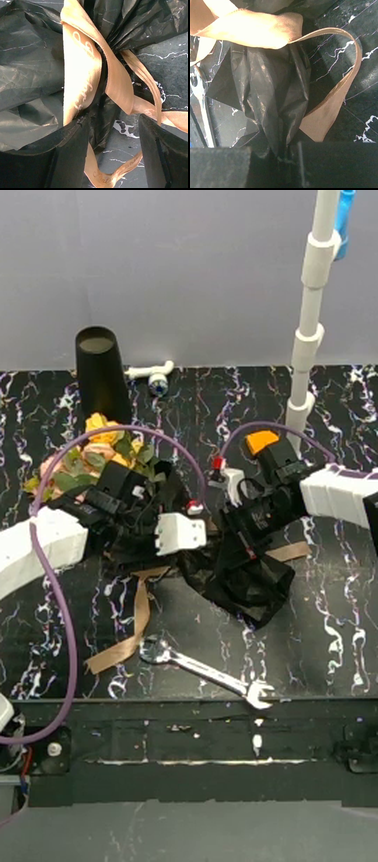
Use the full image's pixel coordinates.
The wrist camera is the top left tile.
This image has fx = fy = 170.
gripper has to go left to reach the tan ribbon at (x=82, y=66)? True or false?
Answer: True.
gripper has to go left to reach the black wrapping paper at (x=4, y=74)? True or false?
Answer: True.
